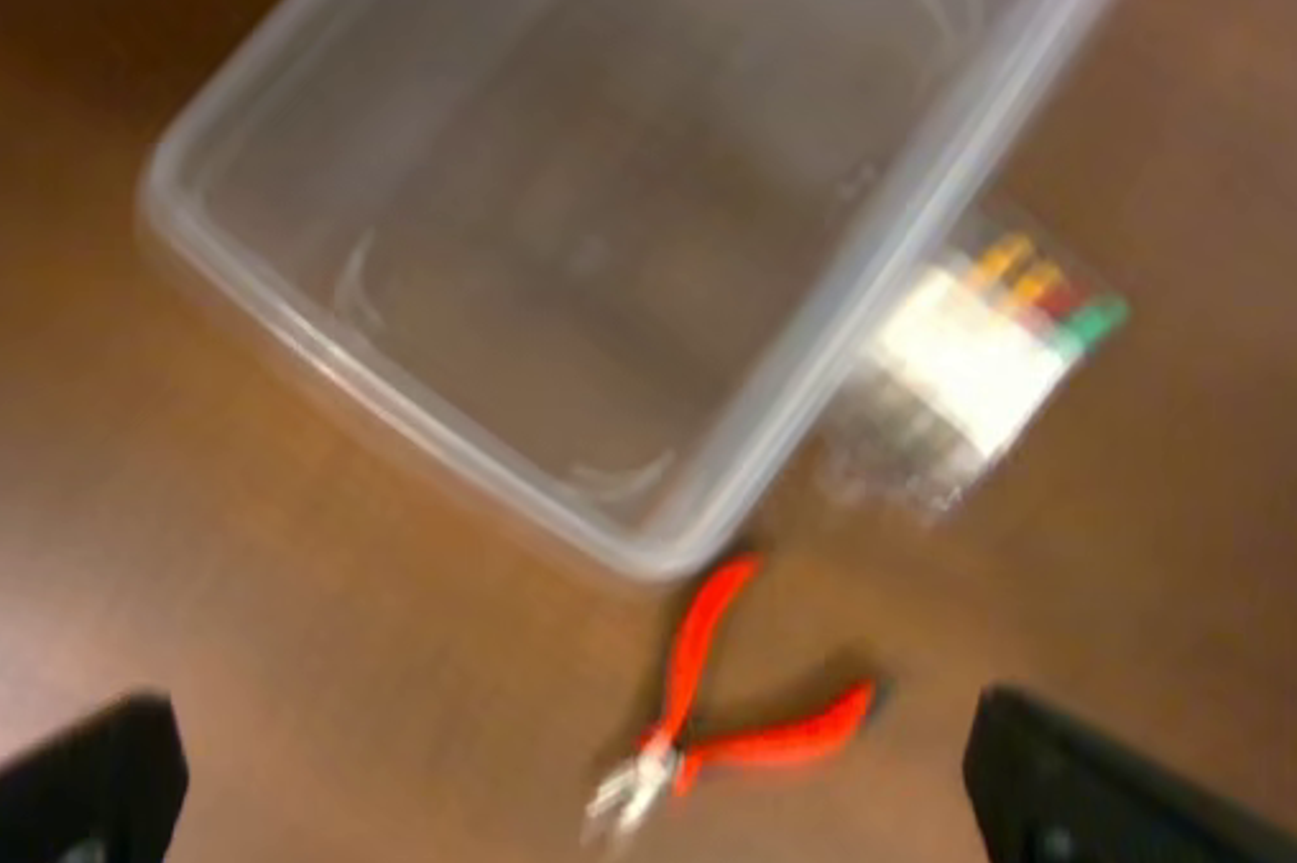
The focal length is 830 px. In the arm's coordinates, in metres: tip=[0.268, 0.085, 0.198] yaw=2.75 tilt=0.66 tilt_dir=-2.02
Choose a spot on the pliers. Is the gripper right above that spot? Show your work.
Pliers: at (667, 762)
Where the gripper would land: (552, 649)
Gap right in the picture ≈ 0.042 m
Gap up in the picture ≈ -0.038 m
Picture right, in the arm's axes = (cos(yaw), sin(yaw)) = (cos(2.75), sin(2.75)) = (-0.924, 0.382)
Picture up, in the arm's axes = (-sin(yaw), cos(yaw)) = (-0.382, -0.924)
Move = gap right × picture right + gap up × picture up = 0.042 × (-0.924, 0.382) + (-0.038) × (-0.382, -0.924) = (-0.024, 0.051) m
Goal = tip + move = (0.268, 0.085) + (-0.024, 0.051) = (0.244, 0.136) m
Distance to move = √((-0.024)² + 0.051²) = 0.056 m
Lined up (within 0.02 m)? 0.056 ≥ 0.02, so no
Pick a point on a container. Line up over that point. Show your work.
Container: at (570, 200)
Where the gripper would land: (552, 649)
Gap right in the picture ≈ 0.003 m
Gap up in the picture ≈ 0.178 m
Picture right, in the arm's axes = (cos(yaw), sin(yaw)) = (cos(2.75), sin(2.75)) = (-0.924, 0.382)
Picture up, in the arm's axes = (-sin(yaw), cos(yaw)) = (-0.382, -0.924)
Move = gap right × picture right + gap up × picture up = 0.003 × (-0.924, 0.382) + 0.178 × (-0.382, -0.924) = (-0.071, -0.163) m
Goal = tip + move = (0.268, 0.085) + (-0.071, -0.163) = (0.197, -0.078) m
Distance to move = √((-0.071)² + (-0.163)²) = 0.178 m
Lined up already (within 0.02 m)? 0.178 ≥ 0.02, so no
